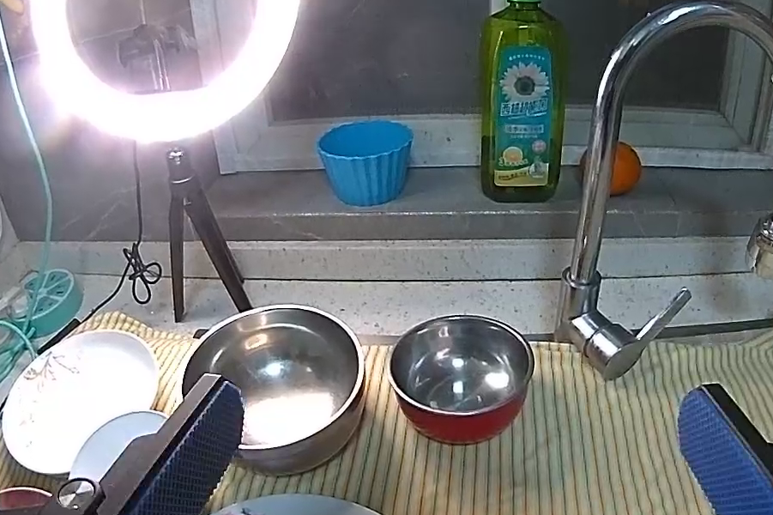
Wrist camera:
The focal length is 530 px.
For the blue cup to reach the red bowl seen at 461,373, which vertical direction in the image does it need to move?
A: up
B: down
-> B: down
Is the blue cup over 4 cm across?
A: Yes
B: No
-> A: Yes
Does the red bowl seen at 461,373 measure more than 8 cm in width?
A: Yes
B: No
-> A: Yes
